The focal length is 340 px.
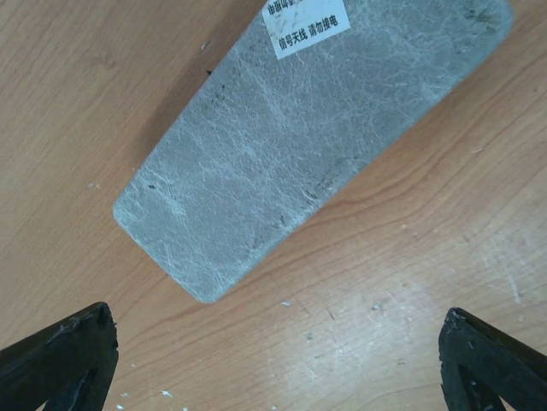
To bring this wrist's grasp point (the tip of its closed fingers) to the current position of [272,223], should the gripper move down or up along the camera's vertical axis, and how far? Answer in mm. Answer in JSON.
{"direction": "up", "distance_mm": 25}

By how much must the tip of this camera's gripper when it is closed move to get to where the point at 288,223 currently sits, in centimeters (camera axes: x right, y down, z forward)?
(0.5, -2.5, 3.7)

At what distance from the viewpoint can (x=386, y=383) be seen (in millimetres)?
183

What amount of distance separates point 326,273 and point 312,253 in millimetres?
13

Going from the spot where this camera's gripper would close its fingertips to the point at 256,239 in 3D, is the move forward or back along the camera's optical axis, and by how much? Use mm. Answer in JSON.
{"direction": "forward", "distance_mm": 42}

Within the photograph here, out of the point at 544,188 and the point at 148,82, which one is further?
the point at 148,82

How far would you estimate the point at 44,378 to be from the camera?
0.068 m

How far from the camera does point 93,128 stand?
18.3cm

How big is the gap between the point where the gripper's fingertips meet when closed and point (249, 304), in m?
0.099

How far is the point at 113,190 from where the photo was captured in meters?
0.191

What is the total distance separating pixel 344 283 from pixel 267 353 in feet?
0.215

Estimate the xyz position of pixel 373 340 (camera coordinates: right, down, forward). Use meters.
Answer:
(0.053, 0.073, 0.178)

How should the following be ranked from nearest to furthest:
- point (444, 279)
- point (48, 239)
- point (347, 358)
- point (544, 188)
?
point (544, 188), point (444, 279), point (347, 358), point (48, 239)

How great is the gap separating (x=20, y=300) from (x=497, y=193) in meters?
0.302

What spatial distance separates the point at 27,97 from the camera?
0.615 feet

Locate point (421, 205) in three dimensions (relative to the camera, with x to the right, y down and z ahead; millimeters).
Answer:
(68, 1, 153)

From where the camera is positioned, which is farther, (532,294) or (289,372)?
(289,372)

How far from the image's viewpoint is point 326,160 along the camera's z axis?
0.122 metres

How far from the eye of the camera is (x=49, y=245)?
0.703 ft

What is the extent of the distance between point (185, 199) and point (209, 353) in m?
0.116

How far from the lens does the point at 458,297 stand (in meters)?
0.161

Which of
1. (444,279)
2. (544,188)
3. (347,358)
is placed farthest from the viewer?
(347,358)

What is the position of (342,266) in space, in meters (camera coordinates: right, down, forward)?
(0.035, 0.032, 0.171)

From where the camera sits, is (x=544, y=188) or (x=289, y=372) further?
(x=289, y=372)

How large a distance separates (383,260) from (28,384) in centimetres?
14.3

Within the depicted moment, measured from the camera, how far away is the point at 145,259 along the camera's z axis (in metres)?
0.199

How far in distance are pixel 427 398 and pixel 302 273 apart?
3.82 inches
